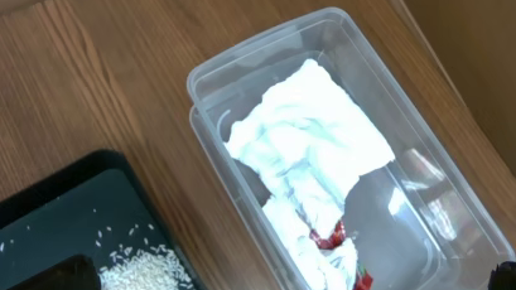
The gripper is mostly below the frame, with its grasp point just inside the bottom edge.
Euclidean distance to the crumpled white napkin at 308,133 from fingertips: 36 centimetres
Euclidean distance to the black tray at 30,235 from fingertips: 40 centimetres
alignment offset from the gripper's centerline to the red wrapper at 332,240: right: 3 centimetres, down: 20 centimetres
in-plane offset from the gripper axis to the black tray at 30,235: left: 26 centimetres, down: 19 centimetres
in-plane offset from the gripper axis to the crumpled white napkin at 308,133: right: 1 centimetre; down: 12 centimetres
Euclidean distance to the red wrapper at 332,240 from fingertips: 33 centimetres
